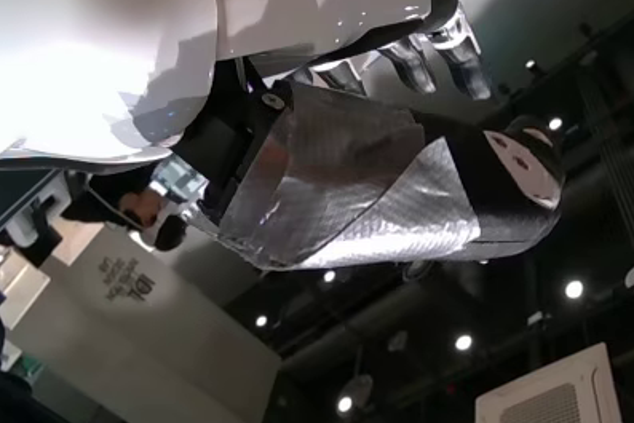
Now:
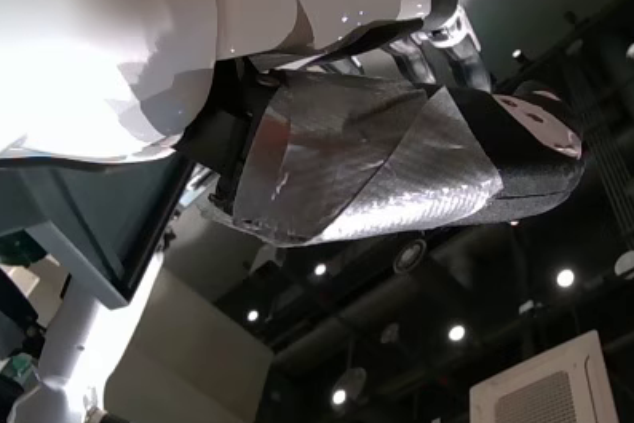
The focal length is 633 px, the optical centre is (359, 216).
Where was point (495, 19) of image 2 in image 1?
[509, 30]
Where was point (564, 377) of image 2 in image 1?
[571, 389]
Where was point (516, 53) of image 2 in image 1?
[529, 63]
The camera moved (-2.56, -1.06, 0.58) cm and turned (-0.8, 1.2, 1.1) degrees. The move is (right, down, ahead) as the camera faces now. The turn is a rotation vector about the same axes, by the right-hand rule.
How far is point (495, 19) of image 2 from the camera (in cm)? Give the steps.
Match in image 1: (509, 30)
Lens distortion: small
Corrected for the turn = (509, 30) rotated by (0.8, -1.2, -1.1) degrees = (492, 19)
Disparity in x = 492 − 495 = -3 px, too small to triangulate
Estimated depth ≈ 660.8 cm
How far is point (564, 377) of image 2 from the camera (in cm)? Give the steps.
Match in image 1: (571, 389)
Lens distortion: small
Corrected for the turn = (571, 389) rotated by (0.8, -1.2, -1.1) degrees = (559, 374)
Disparity in x = 559 − 564 = -5 px, too small to triangulate
Estimated depth ≈ 359.2 cm
